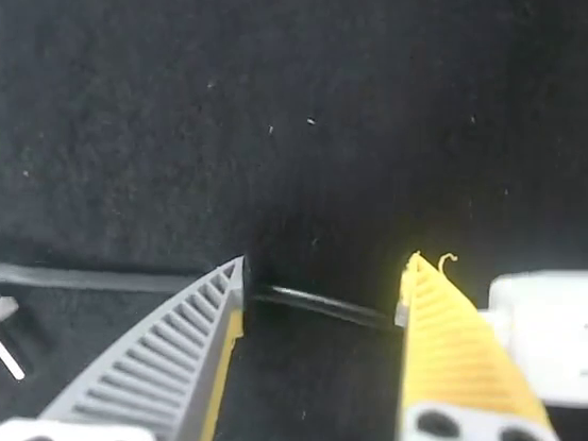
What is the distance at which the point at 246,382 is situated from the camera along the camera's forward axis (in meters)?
0.136

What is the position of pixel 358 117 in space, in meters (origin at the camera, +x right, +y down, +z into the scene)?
(0.017, -0.028, 0.128)

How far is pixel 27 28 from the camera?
0.401 ft

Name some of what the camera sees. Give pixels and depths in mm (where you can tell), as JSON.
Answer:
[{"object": "thin black wire", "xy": [318, 305]}, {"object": "white block", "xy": [573, 323], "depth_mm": 119}]

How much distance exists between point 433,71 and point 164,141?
7.4 centimetres

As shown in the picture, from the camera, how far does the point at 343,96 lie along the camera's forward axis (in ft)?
0.418

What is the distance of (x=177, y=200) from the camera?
0.129 meters

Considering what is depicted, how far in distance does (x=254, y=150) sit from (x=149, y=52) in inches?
1.45

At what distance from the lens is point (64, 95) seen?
0.408 ft

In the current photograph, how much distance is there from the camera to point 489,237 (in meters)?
0.133

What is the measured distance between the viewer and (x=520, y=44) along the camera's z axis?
128mm

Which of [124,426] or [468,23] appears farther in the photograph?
[468,23]

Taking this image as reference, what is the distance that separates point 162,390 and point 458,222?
0.088m

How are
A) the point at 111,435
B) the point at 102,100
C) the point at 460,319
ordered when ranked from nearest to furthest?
the point at 111,435 < the point at 460,319 < the point at 102,100

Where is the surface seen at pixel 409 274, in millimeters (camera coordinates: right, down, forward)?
(28, 13, 116)

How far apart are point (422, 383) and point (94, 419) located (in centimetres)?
5.5

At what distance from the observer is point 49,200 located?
0.127 metres
